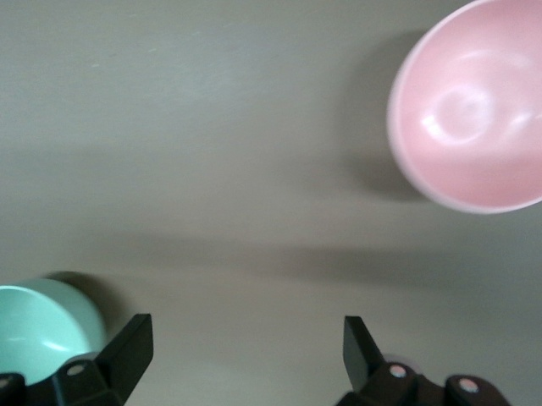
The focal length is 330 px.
Which side would I find the green bowl at (52,325) on relative to my fingers, left or right?
a. right
b. left
b. left

How far should the end effector advance along its axis to be level with the green bowl at (52,325)?
a. 34.8 inches
b. 7.3 inches
c. 15.9 inches
d. 3.3 inches
b. 7.3 inches

Going by the picture from the wrist, should the gripper shift up or shift down to point at the green bowl at (52,325)?
a. up
b. down
b. down

